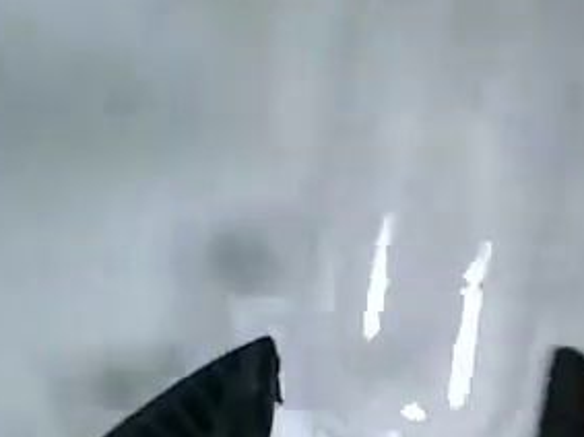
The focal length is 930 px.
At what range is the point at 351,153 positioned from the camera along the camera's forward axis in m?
0.193

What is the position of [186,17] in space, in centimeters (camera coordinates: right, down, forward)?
(-2.0, -3.9, 18.8)

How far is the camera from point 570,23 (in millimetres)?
192

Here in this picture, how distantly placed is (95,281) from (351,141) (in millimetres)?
60

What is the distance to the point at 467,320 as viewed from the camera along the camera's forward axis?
0.645 ft

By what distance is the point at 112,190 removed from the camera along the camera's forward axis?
19.1 centimetres

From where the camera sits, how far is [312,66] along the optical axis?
0.191 m

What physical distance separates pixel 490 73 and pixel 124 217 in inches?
3.17

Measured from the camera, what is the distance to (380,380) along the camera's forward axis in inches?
7.81

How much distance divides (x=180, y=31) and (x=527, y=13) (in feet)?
0.231

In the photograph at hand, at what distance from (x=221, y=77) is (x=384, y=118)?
0.034 meters

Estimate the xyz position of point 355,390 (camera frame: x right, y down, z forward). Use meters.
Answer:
(0.014, 0.037, 0.198)

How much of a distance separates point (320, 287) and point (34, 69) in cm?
7.1

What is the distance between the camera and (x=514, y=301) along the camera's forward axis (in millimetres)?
196

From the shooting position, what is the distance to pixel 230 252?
0.193 meters

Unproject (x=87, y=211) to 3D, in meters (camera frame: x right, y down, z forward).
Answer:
(-0.041, -0.001, 0.191)

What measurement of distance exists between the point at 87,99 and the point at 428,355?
0.088 meters

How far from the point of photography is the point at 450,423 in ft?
0.655
